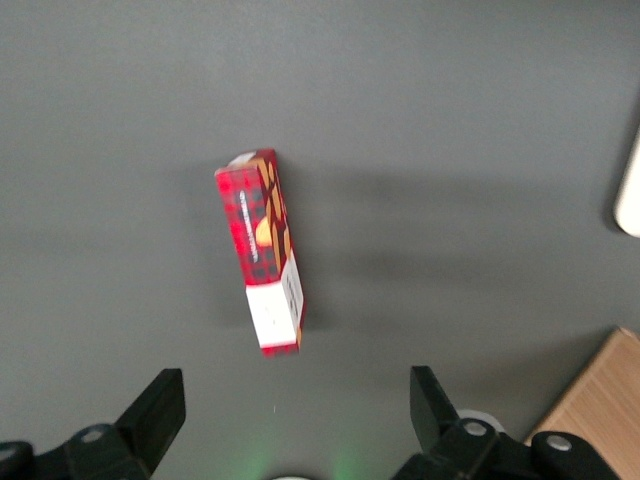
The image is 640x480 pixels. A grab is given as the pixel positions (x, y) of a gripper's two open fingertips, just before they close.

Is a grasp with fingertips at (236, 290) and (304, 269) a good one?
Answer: Yes

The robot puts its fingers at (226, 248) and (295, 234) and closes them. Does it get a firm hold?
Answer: Yes

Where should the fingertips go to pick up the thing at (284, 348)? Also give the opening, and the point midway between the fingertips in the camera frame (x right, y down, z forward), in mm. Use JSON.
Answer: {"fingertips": [[231, 254], [297, 256]], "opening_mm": 72, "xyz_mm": [-63, 11, 418]}

